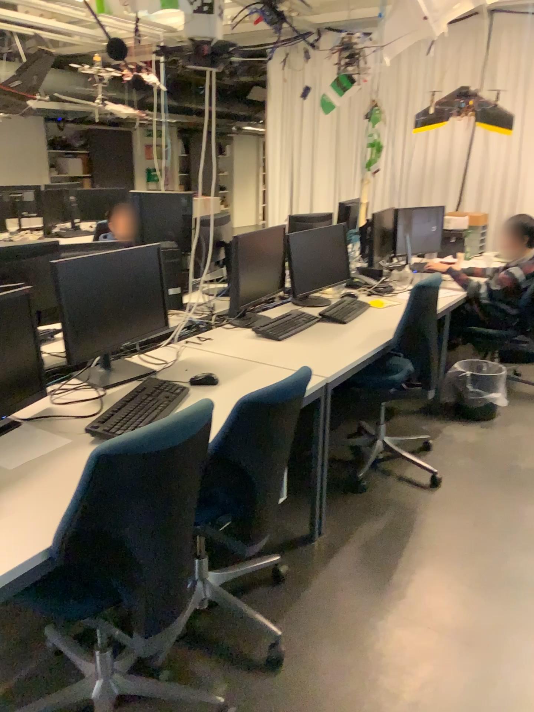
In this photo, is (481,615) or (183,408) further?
(481,615)

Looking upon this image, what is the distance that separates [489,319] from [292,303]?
149cm

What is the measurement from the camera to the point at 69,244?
8.44ft

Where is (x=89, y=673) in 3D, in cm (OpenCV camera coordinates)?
(-51, 93, 169)

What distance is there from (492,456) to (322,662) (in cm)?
178

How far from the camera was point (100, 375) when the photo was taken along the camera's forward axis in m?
2.20

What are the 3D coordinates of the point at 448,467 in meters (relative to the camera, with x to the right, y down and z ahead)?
(0.96, 0.63, 3.13)

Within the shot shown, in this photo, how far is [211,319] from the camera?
311 centimetres

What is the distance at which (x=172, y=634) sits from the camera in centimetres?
152

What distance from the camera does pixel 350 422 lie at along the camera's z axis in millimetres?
3523

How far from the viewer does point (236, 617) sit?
6.68 feet

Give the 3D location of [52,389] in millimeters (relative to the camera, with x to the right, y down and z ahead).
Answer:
(-760, 147, 2107)

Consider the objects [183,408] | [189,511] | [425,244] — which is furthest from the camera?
[425,244]

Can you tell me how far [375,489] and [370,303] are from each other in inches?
44.0

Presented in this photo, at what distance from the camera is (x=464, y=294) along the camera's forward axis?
4.07 metres

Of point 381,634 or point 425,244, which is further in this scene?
point 425,244

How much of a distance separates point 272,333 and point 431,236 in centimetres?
240

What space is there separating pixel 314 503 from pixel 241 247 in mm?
1258

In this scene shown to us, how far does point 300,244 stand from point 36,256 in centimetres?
151

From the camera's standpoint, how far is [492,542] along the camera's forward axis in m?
2.49

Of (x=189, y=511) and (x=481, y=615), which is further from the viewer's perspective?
(x=481, y=615)

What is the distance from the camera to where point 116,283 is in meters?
2.22

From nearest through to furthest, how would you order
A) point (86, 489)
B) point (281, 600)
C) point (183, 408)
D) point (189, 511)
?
point (86, 489), point (183, 408), point (189, 511), point (281, 600)
